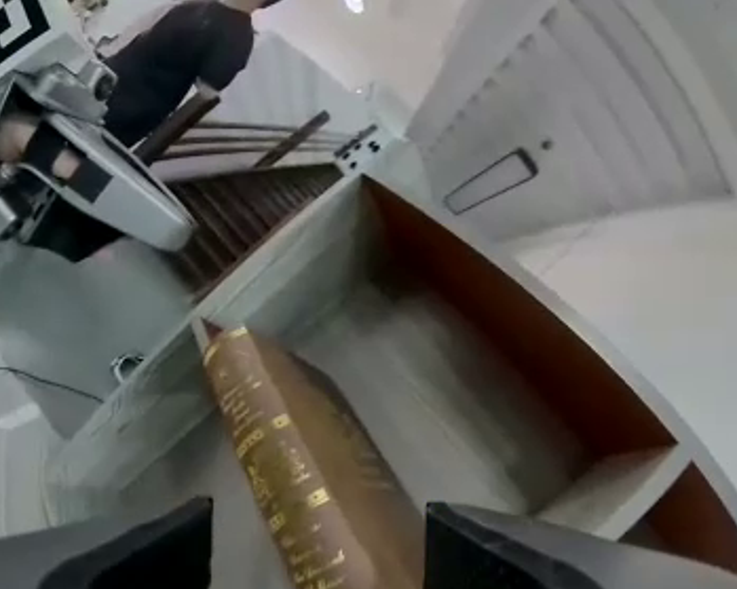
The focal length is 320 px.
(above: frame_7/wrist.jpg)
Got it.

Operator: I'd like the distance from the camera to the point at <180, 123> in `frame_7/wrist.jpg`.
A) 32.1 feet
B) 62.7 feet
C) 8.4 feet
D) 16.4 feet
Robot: C)
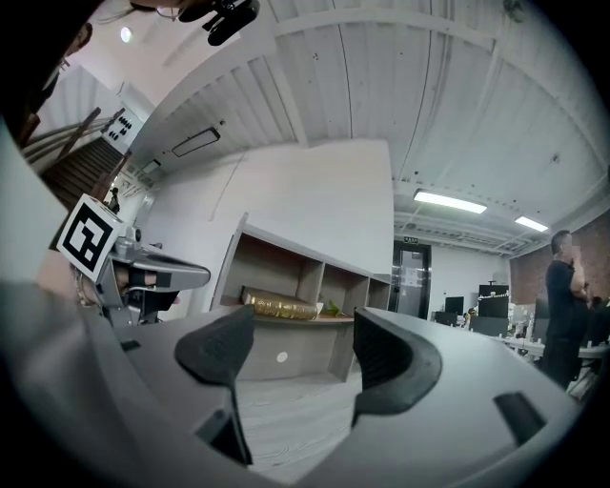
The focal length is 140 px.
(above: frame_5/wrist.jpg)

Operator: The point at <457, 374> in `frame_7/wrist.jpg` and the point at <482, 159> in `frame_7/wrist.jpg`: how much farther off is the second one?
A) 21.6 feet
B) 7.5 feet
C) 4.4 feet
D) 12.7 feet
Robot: B)
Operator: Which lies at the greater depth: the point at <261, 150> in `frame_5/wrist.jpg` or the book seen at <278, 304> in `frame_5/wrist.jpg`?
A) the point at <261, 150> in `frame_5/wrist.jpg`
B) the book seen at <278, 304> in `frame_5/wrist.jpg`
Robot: A)
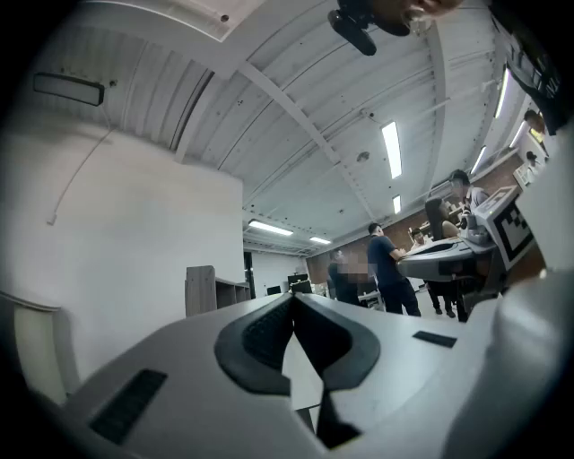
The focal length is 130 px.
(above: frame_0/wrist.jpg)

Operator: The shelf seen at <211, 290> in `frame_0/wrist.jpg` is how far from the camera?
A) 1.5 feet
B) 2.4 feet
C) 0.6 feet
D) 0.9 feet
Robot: A)
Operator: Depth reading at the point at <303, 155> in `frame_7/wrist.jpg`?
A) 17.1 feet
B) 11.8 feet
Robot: A)
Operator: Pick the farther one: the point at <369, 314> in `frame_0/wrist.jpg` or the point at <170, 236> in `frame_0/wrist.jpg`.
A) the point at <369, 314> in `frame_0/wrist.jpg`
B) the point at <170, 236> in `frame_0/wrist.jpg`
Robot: B)
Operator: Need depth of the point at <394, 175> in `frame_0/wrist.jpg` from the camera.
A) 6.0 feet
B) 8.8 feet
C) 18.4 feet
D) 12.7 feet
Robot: A)
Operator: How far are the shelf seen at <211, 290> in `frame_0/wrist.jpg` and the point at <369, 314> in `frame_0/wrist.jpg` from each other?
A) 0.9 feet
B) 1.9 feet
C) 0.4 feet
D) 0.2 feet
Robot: B)
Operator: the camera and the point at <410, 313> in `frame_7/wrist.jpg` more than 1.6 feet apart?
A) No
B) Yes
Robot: A)
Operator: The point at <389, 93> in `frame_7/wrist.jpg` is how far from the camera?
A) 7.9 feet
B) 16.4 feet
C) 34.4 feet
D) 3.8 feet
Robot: B)
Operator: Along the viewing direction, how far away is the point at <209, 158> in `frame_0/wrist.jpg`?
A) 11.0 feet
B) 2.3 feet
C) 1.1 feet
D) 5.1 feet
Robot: D)
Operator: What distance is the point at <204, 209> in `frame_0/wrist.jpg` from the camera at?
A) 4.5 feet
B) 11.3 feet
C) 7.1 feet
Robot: A)
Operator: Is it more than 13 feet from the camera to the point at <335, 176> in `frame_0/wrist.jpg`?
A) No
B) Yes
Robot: A)
